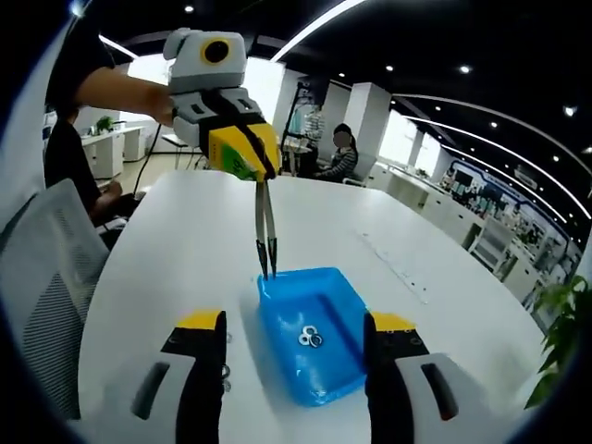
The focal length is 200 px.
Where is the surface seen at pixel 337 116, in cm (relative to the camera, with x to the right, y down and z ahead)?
(98.9, -271.4, 422.2)

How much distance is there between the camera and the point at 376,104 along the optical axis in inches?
136.90

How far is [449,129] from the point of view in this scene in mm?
3818

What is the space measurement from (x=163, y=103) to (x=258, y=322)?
292 mm

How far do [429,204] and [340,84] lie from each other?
369.1cm

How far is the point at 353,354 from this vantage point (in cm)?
20.3

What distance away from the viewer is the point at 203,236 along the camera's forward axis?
0.35 metres

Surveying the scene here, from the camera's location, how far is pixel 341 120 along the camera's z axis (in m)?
4.30

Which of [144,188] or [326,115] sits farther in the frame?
[326,115]

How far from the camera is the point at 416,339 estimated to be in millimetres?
67

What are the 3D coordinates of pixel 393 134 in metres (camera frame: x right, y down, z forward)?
(2.737, -2.590, 4.630)

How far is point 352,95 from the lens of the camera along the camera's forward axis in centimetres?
373.1

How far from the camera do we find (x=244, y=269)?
30.5 centimetres

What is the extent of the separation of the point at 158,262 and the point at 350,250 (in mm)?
389

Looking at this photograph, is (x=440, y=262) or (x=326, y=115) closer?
(x=440, y=262)

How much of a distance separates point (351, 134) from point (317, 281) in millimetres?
2094

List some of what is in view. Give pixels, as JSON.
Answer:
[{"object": "tweezers", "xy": [261, 216]}]

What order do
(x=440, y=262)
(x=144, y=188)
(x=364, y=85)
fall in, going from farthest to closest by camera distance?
(x=364, y=85) → (x=144, y=188) → (x=440, y=262)
